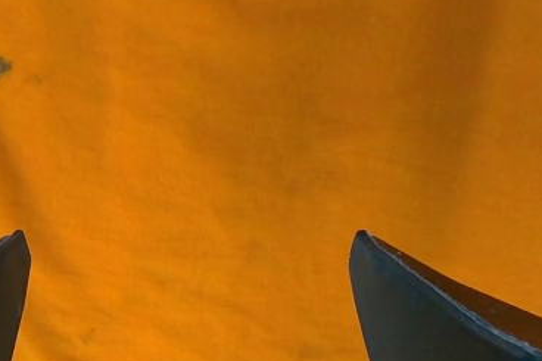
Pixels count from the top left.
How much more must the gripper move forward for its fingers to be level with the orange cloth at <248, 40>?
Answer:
Around 7.5cm to go.
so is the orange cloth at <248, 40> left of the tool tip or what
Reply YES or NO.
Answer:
NO
